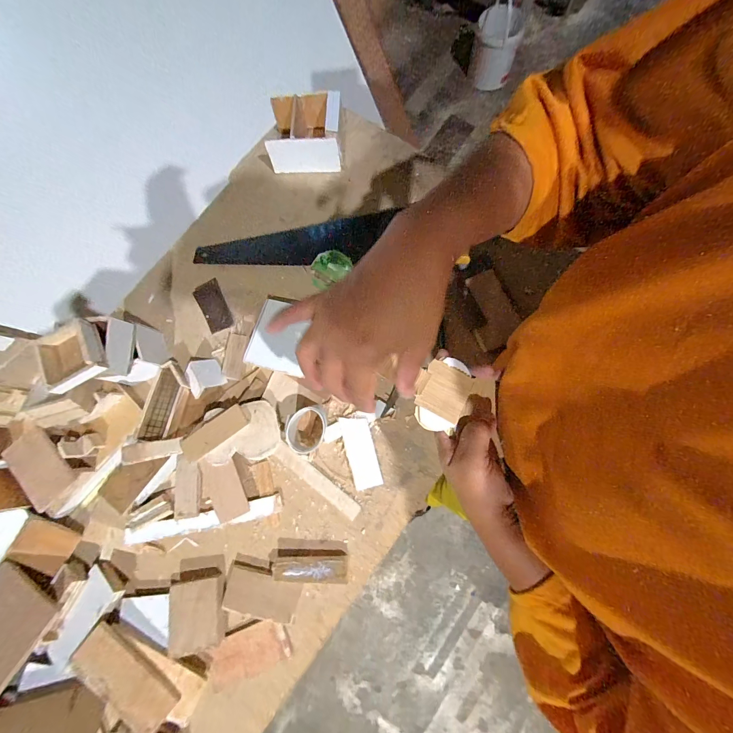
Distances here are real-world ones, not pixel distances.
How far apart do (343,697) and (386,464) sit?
47.29 inches

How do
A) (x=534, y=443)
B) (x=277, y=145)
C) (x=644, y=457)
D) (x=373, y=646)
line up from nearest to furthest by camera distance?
(x=644, y=457) < (x=534, y=443) < (x=277, y=145) < (x=373, y=646)

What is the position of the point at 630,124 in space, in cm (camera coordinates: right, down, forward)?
(17.3, -15.8, 20.9)

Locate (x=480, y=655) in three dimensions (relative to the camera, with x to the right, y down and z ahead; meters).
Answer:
(0.385, 0.974, 1.078)

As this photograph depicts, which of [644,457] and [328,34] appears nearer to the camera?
[644,457]

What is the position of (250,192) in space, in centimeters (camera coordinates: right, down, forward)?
(-18.8, -28.1, 51.8)

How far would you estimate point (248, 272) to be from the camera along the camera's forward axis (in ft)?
1.60

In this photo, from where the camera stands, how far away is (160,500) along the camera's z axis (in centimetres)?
41.2

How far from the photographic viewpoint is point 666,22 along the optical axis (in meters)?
0.19

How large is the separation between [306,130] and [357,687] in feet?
5.21

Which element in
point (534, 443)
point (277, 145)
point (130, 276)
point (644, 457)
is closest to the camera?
point (644, 457)

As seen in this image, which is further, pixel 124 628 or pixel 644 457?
pixel 124 628

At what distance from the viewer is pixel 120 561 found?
415mm

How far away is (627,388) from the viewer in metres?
0.21

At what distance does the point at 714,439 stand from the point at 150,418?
53.3 cm

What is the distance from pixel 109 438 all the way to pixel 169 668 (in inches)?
11.23

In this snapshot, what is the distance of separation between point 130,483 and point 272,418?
8.14 inches

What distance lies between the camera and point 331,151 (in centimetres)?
47.1

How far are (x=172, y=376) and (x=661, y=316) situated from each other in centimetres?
51.3

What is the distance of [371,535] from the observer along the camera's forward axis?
0.41 m

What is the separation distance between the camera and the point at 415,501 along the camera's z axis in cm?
41.3

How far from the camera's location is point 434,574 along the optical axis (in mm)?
1129

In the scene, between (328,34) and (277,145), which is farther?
(328,34)
